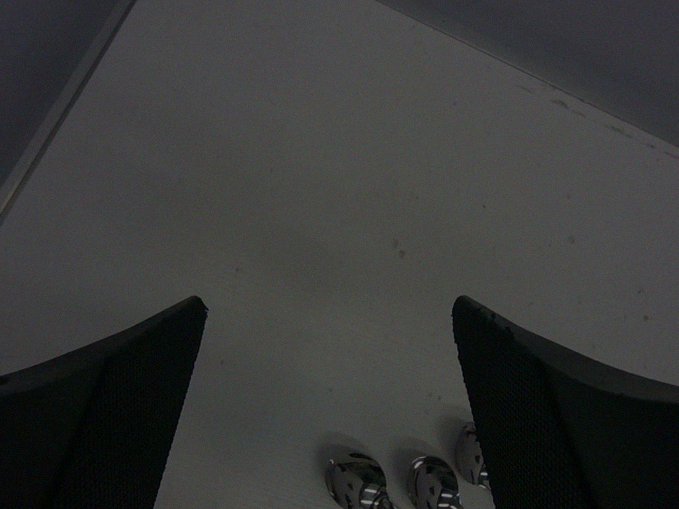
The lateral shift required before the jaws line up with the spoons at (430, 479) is 7.2 centimeters to the right.
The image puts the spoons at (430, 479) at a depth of 31.2 centimeters.
